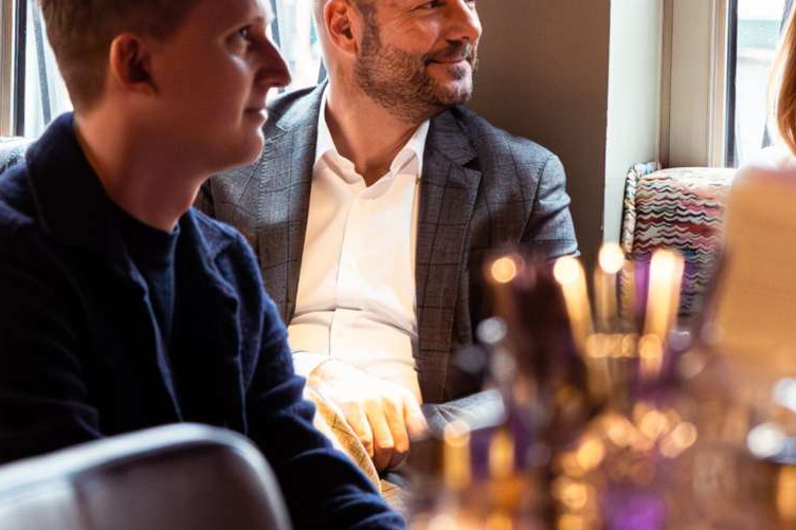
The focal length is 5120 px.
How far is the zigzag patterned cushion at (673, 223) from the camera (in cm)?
523.8
